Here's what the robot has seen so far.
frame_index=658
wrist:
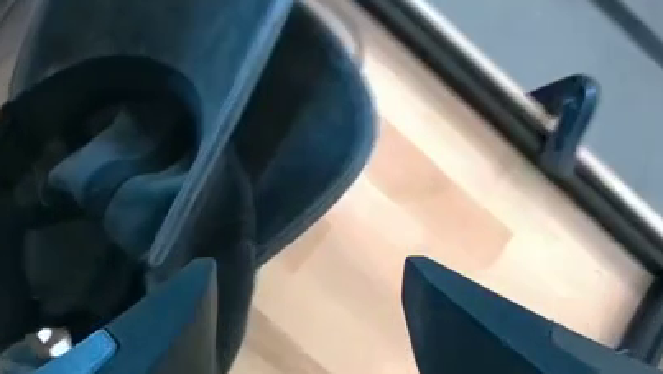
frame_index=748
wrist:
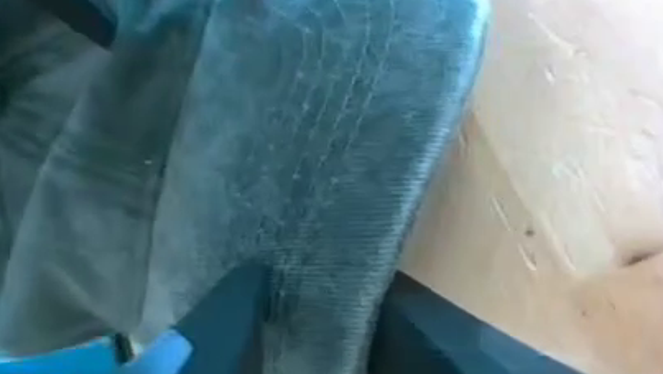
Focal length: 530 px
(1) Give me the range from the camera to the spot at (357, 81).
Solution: Depth: 10.3 cm.
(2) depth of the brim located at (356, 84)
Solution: I'd estimate 10.3 cm.
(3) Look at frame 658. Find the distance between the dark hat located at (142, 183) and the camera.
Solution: The dark hat located at (142, 183) sits about 24.5 cm away.
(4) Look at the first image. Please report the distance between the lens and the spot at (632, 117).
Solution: That's 161.2 cm.
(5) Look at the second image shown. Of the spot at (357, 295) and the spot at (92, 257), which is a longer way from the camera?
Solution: It's the spot at (92, 257).
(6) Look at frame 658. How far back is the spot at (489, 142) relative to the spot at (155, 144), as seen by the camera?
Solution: Close to 14.0 cm.
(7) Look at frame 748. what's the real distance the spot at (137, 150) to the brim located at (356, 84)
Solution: They're about 6.2 cm apart.
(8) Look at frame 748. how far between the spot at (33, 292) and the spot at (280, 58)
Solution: About 9.6 cm, straight-line.
